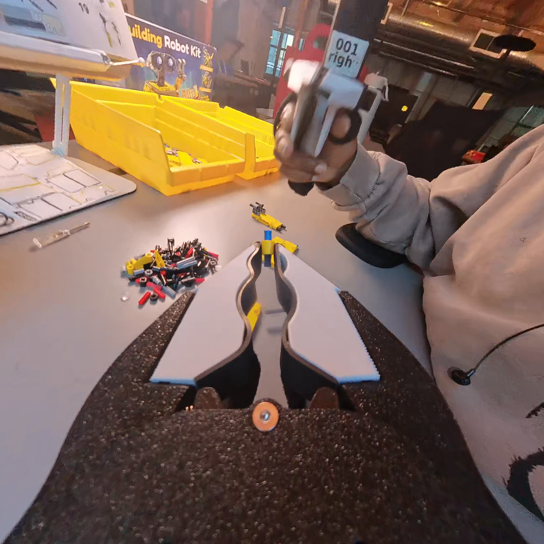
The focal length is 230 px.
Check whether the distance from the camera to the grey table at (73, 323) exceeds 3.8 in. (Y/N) Y
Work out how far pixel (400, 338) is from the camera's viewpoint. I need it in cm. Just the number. 28
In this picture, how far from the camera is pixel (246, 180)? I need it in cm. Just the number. 56
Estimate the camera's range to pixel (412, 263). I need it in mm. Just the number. 442
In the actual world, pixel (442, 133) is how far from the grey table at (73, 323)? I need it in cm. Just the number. 145
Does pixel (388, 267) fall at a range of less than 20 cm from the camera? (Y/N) N
